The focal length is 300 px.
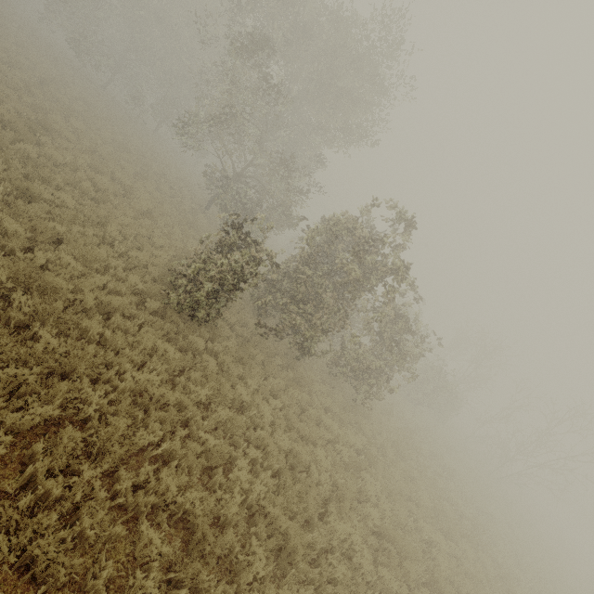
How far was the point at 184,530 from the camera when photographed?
508cm

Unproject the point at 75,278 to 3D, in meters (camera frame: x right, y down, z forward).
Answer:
(-5.47, -0.45, 7.34)

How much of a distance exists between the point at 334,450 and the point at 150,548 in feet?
24.9

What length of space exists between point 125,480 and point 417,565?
878cm

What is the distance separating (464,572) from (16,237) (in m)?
16.5

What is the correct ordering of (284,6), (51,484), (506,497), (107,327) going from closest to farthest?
(51,484) < (107,327) < (284,6) < (506,497)

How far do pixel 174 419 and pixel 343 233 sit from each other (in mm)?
8467

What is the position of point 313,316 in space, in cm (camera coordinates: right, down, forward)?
(62, 72, 1127)

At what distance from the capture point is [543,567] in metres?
17.1

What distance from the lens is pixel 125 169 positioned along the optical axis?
653 inches

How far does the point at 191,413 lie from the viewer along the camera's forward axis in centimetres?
677

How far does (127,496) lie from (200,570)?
61.7 inches

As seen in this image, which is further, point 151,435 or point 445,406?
point 445,406

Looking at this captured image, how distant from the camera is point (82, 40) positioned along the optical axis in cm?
2511

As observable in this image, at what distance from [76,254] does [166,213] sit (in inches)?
376

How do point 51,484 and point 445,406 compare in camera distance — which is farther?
point 445,406

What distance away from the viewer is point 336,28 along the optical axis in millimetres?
17359

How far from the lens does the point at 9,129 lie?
10617mm

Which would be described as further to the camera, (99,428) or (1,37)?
(1,37)

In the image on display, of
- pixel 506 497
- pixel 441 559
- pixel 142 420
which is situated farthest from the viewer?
pixel 506 497

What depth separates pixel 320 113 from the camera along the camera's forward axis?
19.1 meters

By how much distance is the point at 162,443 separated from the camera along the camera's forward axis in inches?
234

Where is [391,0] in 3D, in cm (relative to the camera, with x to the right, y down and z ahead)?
(506, -1592, 1595)
